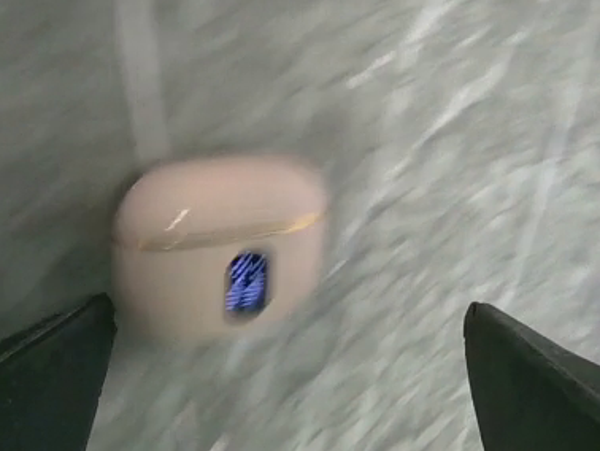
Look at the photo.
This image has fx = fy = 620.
Question: Is the breadth of the charging case smaller than 0.1 m?
Answer: yes

Question: Can you tell how far the charging case is from the camera?
Answer: From the viewpoint of this photo, the charging case is 0.143 m away.

